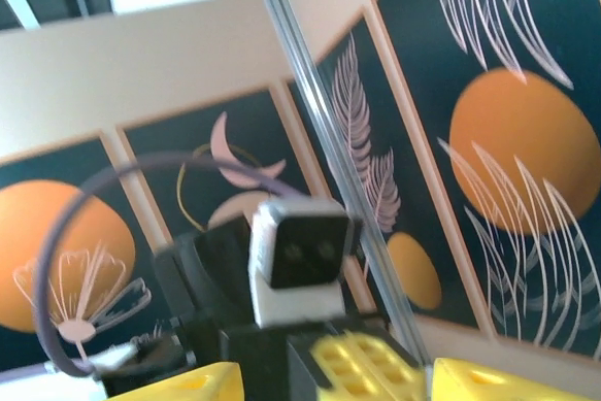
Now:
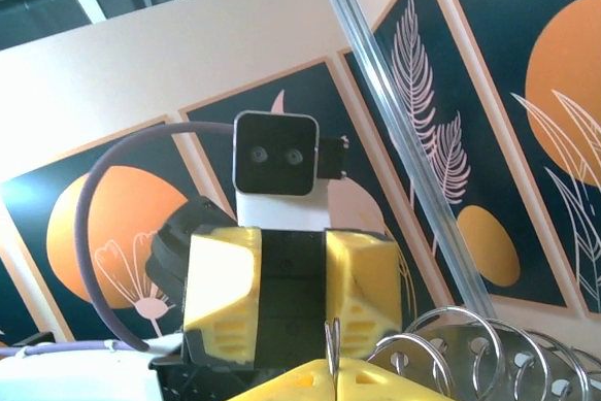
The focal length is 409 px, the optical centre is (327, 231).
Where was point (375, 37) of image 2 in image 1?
[317, 68]
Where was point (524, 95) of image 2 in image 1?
[448, 141]
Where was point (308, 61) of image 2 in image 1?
[251, 85]
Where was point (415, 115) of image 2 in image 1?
[352, 146]
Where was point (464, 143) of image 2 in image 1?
[395, 177]
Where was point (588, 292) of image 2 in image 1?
[497, 318]
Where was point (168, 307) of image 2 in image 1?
[95, 329]
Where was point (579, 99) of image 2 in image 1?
[493, 153]
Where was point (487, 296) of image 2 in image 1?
[412, 316]
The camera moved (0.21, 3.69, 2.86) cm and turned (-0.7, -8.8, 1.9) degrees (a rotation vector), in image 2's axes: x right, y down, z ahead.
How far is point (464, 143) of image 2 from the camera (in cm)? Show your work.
Match in image 1: (395, 177)
Lens distortion: small
Corrected for the turn = (395, 177) rotated by (0.7, 8.8, -1.9) degrees = (460, 166)
Shift in y = 166 - 143 = 23 px
Pixels from centre = 166 - 231 = -65 px
Depth = (focal length * move down - pixels from centre * move ahead) / shift = (409 * 3.69 - (-65) * 2.86) / 23 = (1509.21 - (-185.9)) / 23 = 1695.11 / 23 = 73.7 cm
